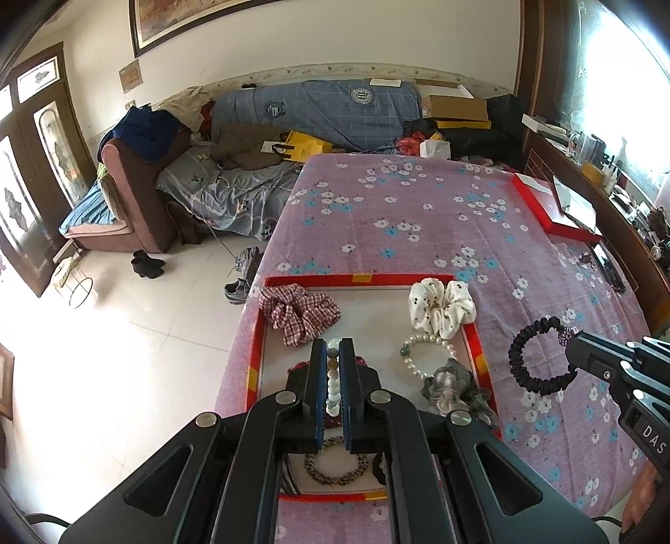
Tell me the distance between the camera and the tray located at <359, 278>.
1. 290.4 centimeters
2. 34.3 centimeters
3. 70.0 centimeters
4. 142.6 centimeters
2.

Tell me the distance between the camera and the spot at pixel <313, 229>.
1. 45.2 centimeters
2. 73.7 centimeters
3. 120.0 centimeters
1.

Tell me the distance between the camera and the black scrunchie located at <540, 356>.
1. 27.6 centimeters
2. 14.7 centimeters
1.

